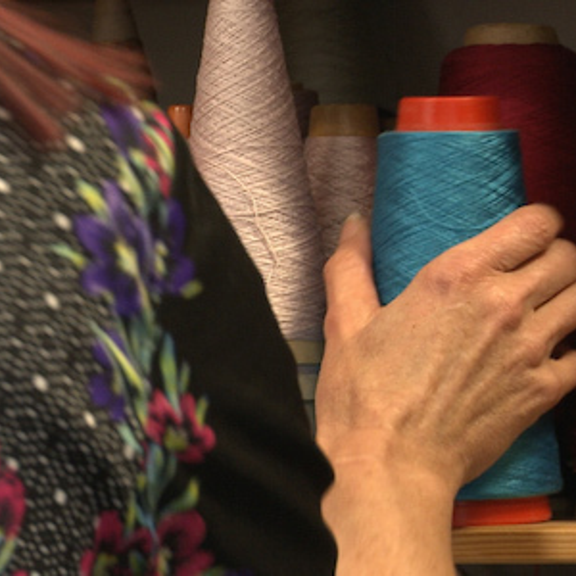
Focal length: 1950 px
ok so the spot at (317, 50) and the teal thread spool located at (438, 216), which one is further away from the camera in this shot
the spot at (317, 50)

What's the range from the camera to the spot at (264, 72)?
98.8 cm

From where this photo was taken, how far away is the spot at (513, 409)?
90.0 cm

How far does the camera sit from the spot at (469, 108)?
90.8 cm

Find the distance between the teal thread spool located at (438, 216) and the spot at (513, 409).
9.6 cm

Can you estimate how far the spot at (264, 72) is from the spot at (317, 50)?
15.8 cm

